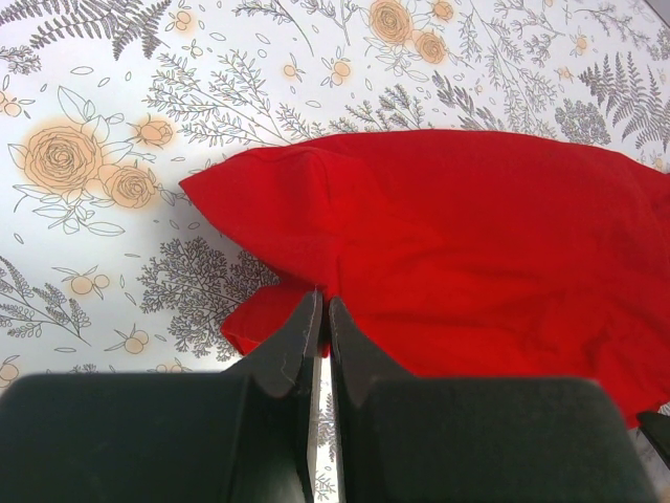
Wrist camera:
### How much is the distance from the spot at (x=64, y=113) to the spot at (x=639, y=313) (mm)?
496 millimetres

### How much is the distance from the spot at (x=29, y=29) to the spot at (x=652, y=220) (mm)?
515 millimetres

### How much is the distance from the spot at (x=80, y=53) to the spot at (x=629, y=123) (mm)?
501 millimetres

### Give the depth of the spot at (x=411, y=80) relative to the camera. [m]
0.335 metres

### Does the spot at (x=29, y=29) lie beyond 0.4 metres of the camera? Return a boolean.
false

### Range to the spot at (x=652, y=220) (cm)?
38.2 centimetres

